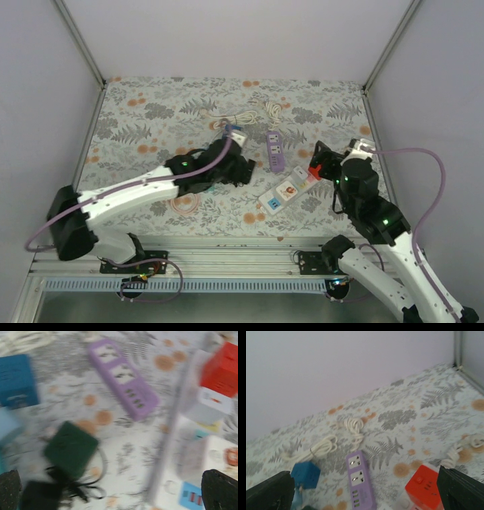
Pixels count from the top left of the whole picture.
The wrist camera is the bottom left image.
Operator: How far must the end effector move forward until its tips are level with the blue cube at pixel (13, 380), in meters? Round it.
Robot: About 0.19 m.
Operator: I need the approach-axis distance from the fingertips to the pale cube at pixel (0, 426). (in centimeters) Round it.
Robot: About 16 cm.
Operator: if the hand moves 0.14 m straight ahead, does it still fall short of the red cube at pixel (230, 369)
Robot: Yes.
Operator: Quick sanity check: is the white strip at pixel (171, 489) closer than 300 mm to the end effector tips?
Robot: Yes.
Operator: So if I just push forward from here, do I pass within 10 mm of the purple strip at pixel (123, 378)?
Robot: No.
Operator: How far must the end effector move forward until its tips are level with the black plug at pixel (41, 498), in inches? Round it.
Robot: About 4 in.
